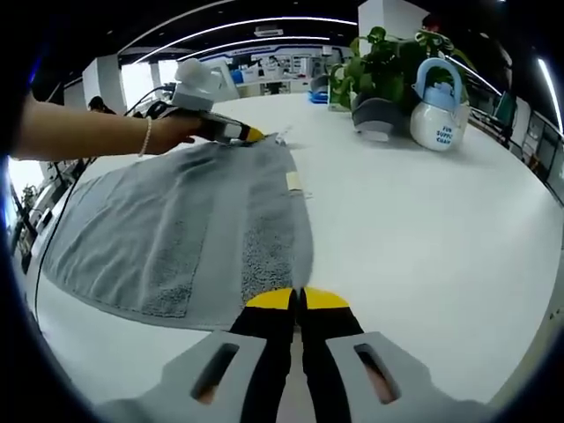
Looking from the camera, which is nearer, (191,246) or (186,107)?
(191,246)

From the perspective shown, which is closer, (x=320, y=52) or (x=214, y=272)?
(x=214, y=272)

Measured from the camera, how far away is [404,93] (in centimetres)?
27.2

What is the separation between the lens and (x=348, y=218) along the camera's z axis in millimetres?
174

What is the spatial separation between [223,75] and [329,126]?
2.888 ft

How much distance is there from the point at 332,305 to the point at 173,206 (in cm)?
20.7

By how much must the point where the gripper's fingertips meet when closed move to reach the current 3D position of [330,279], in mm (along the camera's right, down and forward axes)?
(17, -1, 0)

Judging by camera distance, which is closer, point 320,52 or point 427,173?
point 427,173

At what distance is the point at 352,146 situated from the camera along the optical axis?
30.2cm

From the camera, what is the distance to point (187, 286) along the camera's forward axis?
0.122 meters

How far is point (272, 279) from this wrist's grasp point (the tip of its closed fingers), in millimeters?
25

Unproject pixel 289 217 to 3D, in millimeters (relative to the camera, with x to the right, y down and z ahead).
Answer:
(-2, 10, 179)

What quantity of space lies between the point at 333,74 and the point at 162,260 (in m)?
0.592

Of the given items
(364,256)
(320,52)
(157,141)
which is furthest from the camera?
(320,52)

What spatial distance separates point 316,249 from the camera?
14.9 cm

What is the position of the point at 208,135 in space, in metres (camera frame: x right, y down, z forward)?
(-0.133, -0.114, 0.263)

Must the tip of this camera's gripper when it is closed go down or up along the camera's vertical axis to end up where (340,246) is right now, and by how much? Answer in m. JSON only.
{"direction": "up", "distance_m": 0.022}

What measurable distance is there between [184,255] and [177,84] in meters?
0.220

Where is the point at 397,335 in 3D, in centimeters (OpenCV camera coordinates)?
(7.1, 8.7, 8.8)

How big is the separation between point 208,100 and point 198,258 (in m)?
0.205

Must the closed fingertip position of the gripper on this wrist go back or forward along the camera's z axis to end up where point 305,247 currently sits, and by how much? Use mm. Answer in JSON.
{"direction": "forward", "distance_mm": 24}

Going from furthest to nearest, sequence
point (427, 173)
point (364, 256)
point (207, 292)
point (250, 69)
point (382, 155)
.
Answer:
point (250, 69), point (382, 155), point (427, 173), point (364, 256), point (207, 292)

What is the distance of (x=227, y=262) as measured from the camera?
14.2cm

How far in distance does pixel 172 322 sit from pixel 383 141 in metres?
0.418

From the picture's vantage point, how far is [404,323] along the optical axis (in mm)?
94

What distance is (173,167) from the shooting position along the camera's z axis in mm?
277

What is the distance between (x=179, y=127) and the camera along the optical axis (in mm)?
205
